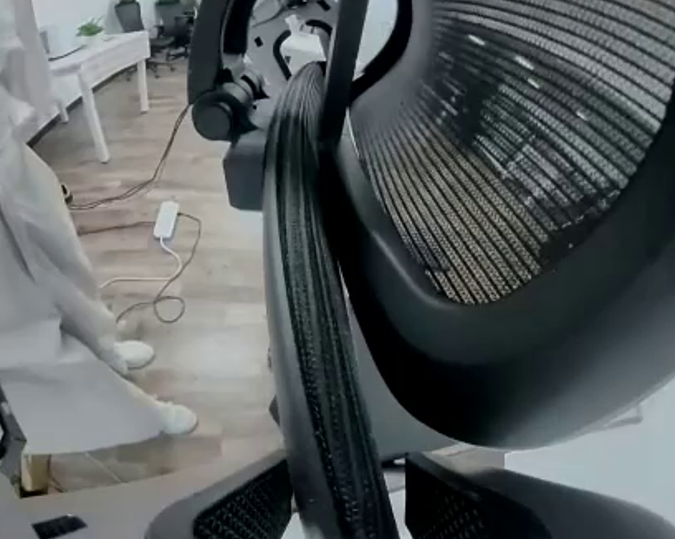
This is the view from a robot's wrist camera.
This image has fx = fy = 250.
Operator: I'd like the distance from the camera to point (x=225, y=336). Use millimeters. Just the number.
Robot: 934
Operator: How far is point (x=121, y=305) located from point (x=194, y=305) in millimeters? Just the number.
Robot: 323
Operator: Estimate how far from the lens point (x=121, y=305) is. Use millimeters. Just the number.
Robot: 867
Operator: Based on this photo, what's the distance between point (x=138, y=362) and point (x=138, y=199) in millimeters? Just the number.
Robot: 950
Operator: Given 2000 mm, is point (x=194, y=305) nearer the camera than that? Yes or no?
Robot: Yes.
